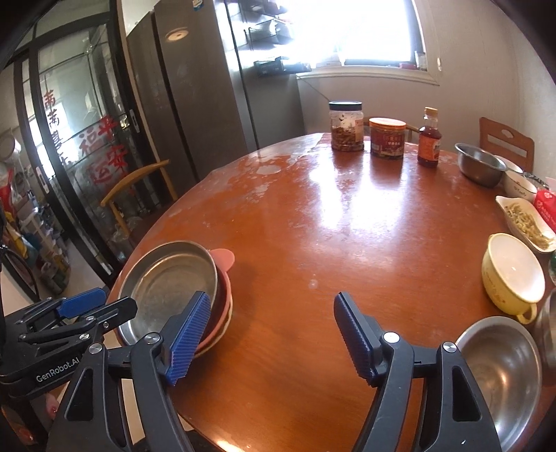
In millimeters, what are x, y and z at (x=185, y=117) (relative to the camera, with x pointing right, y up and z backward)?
(-504, 680, -999)

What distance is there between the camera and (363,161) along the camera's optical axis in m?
0.475

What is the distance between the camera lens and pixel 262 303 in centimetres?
22.7

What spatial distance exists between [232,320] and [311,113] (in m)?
1.446

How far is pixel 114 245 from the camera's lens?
1.295 metres

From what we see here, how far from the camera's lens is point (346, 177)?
1.372ft

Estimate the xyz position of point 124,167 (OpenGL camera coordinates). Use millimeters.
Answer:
(-1153, 542, -1283)

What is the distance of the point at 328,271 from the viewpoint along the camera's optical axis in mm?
244

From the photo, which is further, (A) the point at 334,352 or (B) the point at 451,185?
(B) the point at 451,185

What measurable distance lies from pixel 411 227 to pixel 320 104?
128.1cm

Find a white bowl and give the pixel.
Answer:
(520, 186)

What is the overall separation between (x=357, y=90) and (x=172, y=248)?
1381 mm

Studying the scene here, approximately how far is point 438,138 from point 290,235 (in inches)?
17.46

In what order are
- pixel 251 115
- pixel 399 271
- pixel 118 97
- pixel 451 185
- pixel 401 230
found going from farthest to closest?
pixel 118 97
pixel 251 115
pixel 451 185
pixel 401 230
pixel 399 271

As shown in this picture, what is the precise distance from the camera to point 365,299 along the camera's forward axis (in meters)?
0.206

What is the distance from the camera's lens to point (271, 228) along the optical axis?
1.066ft

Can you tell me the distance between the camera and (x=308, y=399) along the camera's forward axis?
14.1 cm

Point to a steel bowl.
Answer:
(500, 369)

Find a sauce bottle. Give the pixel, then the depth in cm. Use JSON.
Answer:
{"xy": [429, 139], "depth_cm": 37.4}

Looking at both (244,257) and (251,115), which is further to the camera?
(251,115)

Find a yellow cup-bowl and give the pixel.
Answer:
(511,271)
